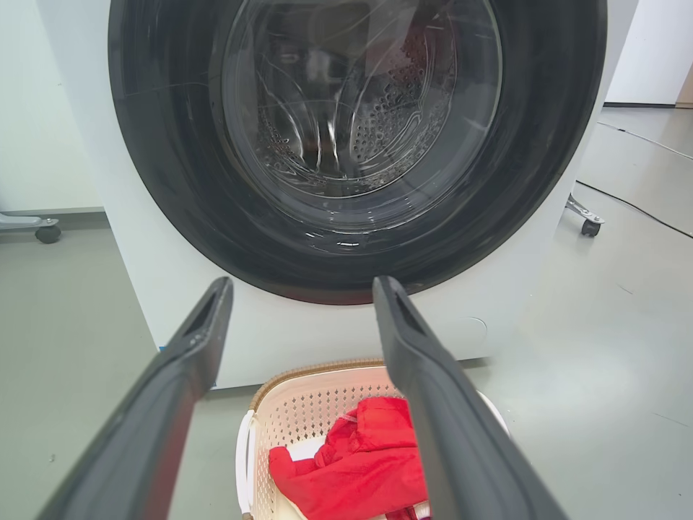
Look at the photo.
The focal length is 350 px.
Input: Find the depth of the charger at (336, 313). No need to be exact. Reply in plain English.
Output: I can't see the charger here.
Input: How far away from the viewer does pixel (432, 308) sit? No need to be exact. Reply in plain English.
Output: From the viewpoint of this photo, pixel (432, 308) is 54cm away.
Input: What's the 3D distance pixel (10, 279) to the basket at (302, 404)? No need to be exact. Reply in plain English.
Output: The distance separating pixel (10, 279) and the basket at (302, 404) is roughly 87cm.
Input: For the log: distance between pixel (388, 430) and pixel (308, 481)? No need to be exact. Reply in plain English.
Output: The distance of pixel (388, 430) from pixel (308, 481) is about 12cm.
